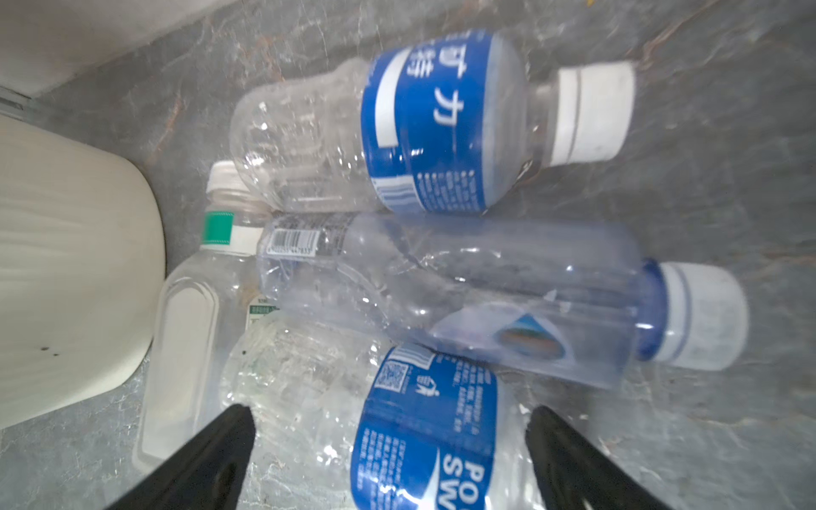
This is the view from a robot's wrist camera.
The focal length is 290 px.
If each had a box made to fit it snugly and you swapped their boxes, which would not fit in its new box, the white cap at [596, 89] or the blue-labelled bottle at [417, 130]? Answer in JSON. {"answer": "the blue-labelled bottle"}
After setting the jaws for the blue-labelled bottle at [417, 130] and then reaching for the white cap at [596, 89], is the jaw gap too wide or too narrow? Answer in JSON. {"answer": "too wide"}
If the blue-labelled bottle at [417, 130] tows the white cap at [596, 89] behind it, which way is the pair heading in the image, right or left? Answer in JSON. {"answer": "left"}
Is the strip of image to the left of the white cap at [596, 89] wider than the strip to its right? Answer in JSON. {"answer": "yes"}
